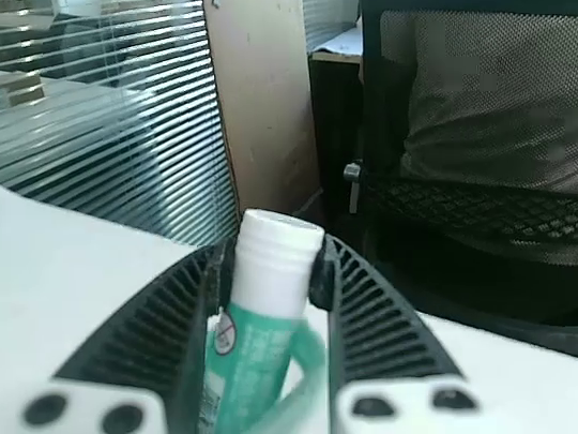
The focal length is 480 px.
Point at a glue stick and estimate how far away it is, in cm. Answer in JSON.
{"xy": [277, 245], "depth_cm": 12.3}
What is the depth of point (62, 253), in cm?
53.8
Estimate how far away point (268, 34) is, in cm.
126.3
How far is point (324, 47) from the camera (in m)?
1.564
